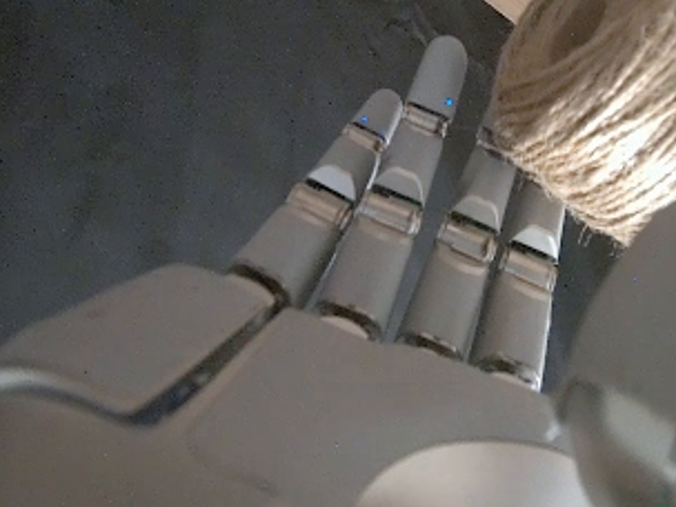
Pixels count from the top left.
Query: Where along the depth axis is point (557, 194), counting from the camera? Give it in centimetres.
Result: Approx. 11.5 centimetres
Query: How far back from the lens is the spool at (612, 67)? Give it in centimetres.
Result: Approx. 9.0 centimetres
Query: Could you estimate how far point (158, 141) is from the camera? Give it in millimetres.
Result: Approx. 433 millimetres
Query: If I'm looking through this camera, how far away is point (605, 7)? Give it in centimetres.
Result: Approx. 9.9 centimetres
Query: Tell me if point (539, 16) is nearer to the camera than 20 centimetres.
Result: Yes
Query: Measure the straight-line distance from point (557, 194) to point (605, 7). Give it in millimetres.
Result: Approx. 41 millimetres
